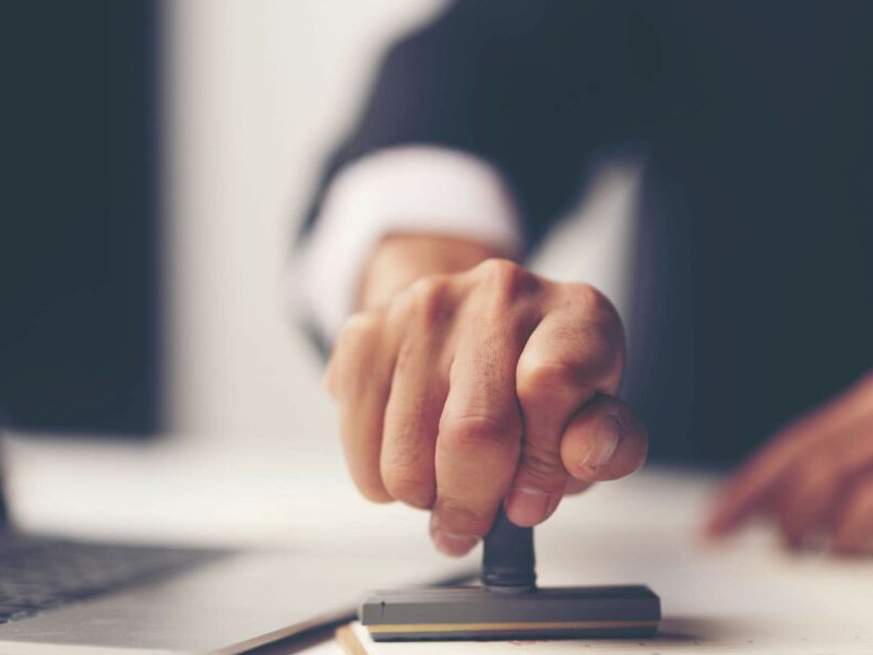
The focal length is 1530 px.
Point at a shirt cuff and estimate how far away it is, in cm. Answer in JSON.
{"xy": [396, 211], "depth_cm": 55.1}
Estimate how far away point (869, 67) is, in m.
0.693
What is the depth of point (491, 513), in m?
0.325
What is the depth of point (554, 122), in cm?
64.4
